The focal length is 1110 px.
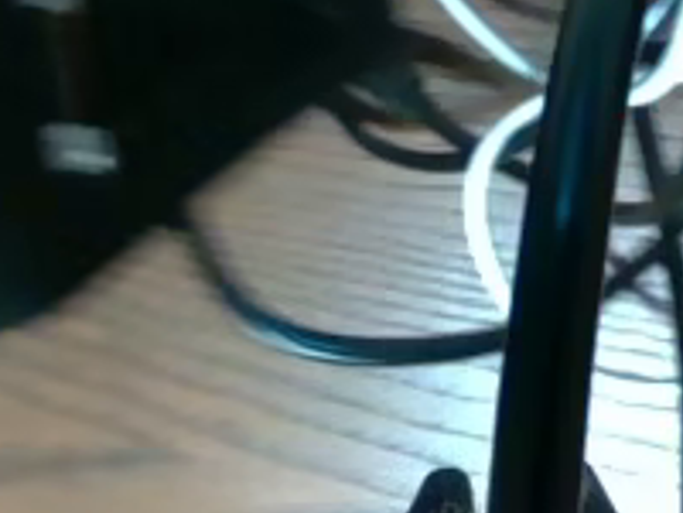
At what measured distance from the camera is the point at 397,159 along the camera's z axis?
0.830 feet

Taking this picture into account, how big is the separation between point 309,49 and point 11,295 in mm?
63

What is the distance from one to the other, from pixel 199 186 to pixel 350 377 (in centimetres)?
10.6

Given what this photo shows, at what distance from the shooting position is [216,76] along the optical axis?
173 millimetres

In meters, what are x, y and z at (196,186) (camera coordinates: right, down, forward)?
(-0.022, -0.011, 0.178)

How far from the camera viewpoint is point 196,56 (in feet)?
0.55

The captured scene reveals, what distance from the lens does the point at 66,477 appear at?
0.33m

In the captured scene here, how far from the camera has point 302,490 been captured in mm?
290

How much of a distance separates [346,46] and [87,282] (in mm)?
60

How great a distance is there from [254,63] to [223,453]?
148mm

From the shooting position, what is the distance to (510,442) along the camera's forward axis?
7.3 cm

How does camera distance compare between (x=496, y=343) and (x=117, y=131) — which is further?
(x=496, y=343)

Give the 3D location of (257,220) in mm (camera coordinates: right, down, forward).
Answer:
(-20, -9, 276)

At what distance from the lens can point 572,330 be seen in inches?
2.86

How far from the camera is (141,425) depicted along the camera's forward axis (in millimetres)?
310

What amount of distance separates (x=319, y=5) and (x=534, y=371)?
0.12 m

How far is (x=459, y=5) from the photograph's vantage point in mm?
234

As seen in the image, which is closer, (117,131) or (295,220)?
(117,131)

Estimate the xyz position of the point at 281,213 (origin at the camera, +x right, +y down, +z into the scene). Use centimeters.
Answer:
(-1.4, -1.1, 27.2)

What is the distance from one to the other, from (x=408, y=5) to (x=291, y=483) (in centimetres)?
12.6
